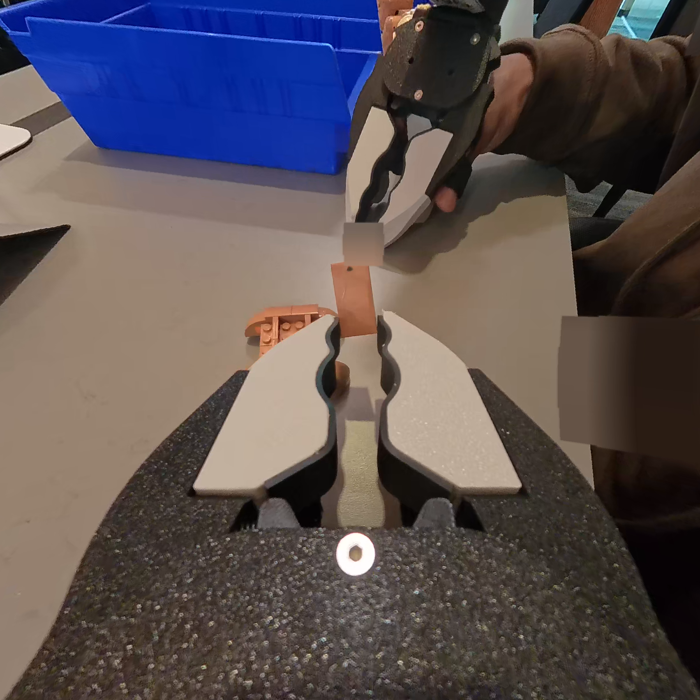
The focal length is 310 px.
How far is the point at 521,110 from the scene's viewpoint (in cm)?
24.2

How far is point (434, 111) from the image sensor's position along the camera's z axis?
0.685 ft

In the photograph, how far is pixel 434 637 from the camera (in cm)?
4.2

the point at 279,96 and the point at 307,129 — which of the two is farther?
the point at 307,129

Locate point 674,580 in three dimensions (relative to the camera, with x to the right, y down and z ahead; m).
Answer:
(0.158, 0.111, 0.151)

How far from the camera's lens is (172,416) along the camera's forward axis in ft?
0.591

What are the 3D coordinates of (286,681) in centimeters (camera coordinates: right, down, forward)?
(-0.8, 4.0, 4.0)

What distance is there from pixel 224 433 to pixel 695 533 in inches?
8.20

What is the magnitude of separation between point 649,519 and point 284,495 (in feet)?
0.648

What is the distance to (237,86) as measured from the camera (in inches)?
10.08

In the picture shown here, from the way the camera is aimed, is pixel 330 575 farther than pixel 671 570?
No

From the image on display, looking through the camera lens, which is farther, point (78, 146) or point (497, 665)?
point (78, 146)

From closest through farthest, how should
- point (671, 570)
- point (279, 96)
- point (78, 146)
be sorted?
point (671, 570) < point (279, 96) < point (78, 146)

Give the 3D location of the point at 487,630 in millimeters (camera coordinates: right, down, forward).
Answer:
(19, 37, 43)

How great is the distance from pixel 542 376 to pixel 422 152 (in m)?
0.172

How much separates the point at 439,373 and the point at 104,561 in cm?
8.2

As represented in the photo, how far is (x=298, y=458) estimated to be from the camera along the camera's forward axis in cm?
7.0

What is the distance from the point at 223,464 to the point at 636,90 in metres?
0.382

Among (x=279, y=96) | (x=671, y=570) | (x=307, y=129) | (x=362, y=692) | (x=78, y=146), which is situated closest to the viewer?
(x=362, y=692)

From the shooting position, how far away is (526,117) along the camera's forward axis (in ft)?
0.809

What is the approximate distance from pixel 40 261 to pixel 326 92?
25.9 cm

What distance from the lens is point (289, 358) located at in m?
0.100

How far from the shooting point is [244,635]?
0.142 feet
